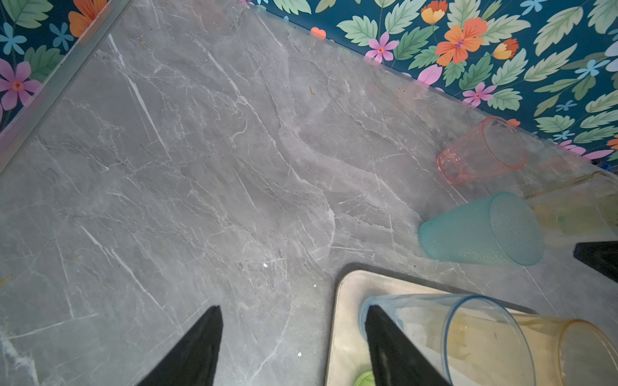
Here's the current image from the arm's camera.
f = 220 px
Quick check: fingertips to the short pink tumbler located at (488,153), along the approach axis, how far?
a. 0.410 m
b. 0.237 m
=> b
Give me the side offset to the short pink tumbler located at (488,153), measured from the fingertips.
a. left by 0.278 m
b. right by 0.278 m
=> b
